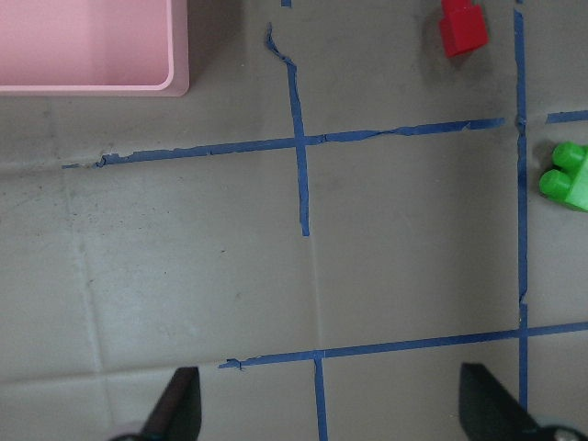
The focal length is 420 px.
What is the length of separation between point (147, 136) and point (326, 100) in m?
0.191

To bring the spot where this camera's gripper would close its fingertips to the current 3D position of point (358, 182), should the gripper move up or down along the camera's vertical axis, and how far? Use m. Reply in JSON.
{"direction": "up", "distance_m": 0.098}

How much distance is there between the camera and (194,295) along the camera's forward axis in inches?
18.55

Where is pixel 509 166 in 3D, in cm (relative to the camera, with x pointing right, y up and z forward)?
(22.8, 5.5, 46.1)

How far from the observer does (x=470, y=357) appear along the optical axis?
1.617 feet

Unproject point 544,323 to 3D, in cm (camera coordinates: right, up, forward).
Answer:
(28.3, -12.3, 49.0)

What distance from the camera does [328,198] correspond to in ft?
1.510

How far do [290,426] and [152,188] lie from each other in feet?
1.037

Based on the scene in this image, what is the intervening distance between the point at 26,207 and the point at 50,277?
7.9 centimetres

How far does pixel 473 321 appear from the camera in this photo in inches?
19.15

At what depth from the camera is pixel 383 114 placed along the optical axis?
449 mm

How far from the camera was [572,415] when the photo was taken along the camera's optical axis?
0.510 meters

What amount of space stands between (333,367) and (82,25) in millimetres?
451

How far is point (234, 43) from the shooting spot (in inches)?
17.05

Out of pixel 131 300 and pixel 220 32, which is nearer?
pixel 220 32

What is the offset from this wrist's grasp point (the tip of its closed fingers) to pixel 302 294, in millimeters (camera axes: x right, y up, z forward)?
(-7, -26, 315)

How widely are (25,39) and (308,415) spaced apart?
0.506 meters

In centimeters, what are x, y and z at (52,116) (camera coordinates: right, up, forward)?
(-25.5, 10.5, 43.8)

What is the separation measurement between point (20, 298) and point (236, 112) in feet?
1.027

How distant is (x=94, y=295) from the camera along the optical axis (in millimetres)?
467

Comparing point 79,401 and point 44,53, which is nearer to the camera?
point 44,53

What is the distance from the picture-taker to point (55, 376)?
1.574 ft

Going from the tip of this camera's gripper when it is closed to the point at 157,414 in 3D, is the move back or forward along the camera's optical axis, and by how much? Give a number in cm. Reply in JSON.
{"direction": "back", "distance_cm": 4.6}

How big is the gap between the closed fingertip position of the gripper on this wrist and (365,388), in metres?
0.368

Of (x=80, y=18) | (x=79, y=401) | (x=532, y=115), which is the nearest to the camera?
(x=80, y=18)

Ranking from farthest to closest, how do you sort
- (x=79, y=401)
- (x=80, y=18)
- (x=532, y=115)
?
(x=79, y=401)
(x=532, y=115)
(x=80, y=18)

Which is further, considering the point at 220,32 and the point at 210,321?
the point at 210,321
